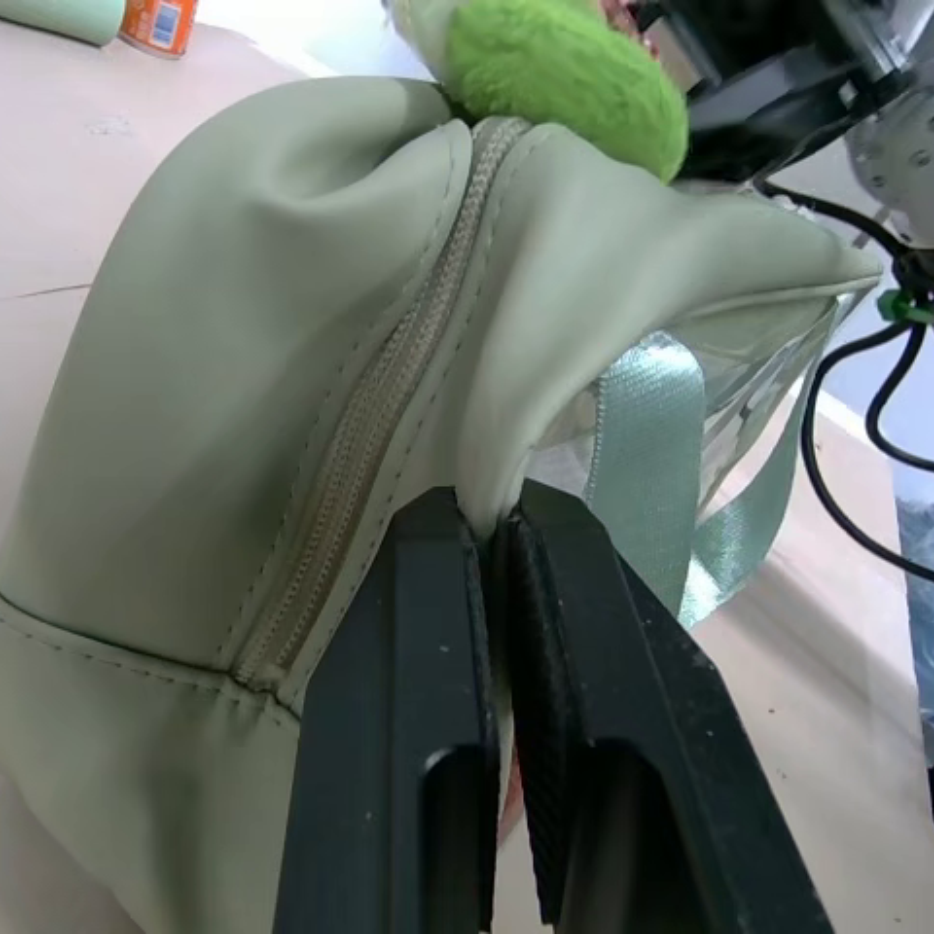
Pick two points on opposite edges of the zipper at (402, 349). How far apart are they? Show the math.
Real span ≈ 8.8 cm
Edge pixels: (262, 670), (503, 119)
Span in pixels = √((503 − 262)² + (670 − 119)²) = 601 px
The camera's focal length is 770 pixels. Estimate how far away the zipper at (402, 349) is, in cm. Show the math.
Distance from the camera = focal length × real span / span in pixels = 770 × 8.8 / 601 = 11.3 cm
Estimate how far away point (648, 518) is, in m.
0.127
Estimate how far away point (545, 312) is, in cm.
10.0
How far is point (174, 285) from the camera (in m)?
0.101
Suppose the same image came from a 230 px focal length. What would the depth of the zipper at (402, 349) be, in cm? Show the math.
Distance from the camera = focal length × real span / span in pixels = 230 × 8.8 / 601 = 3.4 cm
